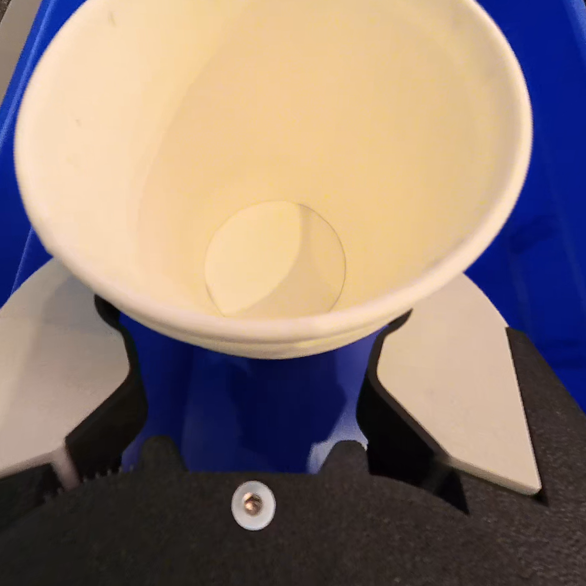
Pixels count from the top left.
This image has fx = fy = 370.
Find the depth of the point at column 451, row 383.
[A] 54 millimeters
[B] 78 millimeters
B
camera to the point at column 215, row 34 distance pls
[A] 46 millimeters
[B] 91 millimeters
B
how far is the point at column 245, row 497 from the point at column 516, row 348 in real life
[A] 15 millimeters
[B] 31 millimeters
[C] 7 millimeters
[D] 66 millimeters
D
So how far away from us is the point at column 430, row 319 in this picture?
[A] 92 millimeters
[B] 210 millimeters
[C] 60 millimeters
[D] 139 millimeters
A
